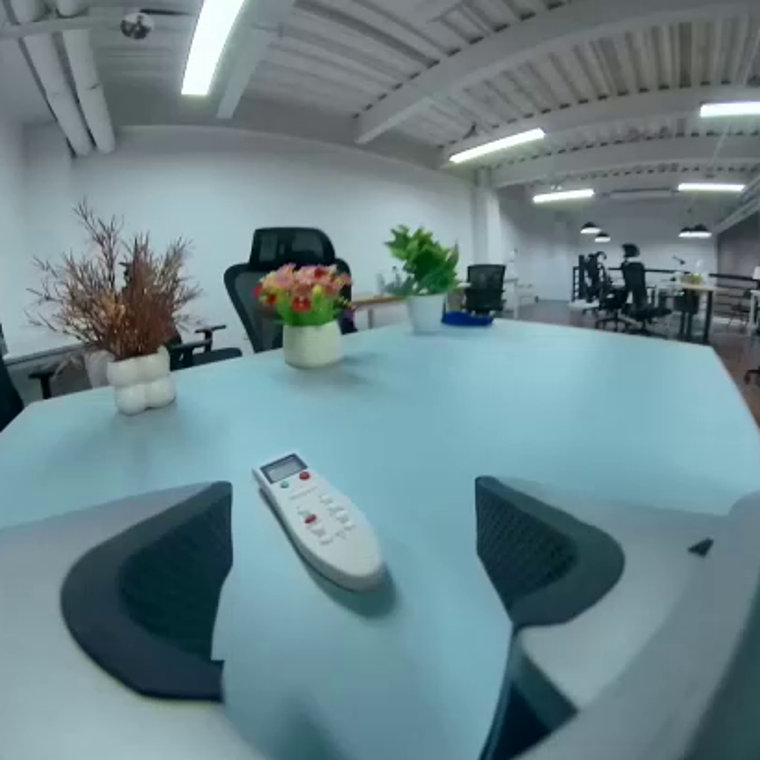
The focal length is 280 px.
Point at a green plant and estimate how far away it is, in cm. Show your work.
Position in the image: (429, 267)
Opposite edges: (422, 228), (422, 293)
Size in pixels = 293 - 228 = 65 px
Actual size ≈ 19.1 cm
Depth = focal length * actual size / size in pixels = 280 * 19.1 / 65 = 82.3 cm
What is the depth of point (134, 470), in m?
0.263
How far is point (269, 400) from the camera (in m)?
0.434
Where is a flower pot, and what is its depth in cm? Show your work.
Position in the image: (311, 346)
Opposite edges: (283, 349), (340, 342)
Size in pixels = sqrt((340 - 283)^2 + (349 - 342)^2) = 57 px
Actual size ≈ 12.6 cm
Depth = focal length * actual size / size in pixels = 280 * 12.6 / 57 = 61.9 cm
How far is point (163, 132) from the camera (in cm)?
220.3
